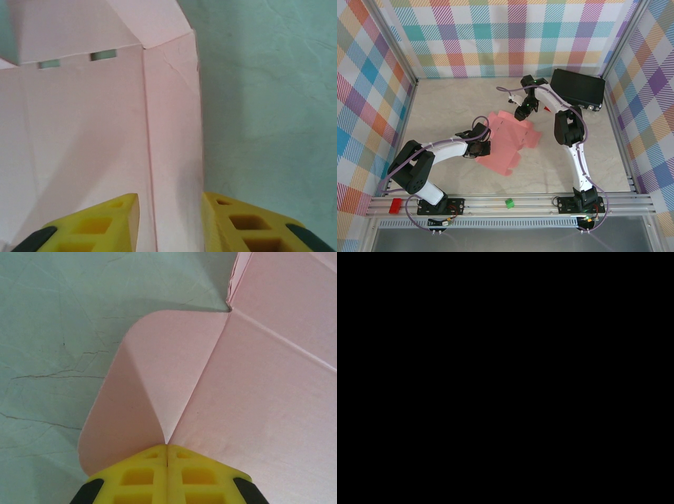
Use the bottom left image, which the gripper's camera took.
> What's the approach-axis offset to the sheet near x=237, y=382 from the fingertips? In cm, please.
1.8 centimeters
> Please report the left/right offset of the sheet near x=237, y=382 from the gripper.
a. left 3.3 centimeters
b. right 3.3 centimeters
b. right 3.3 centimeters
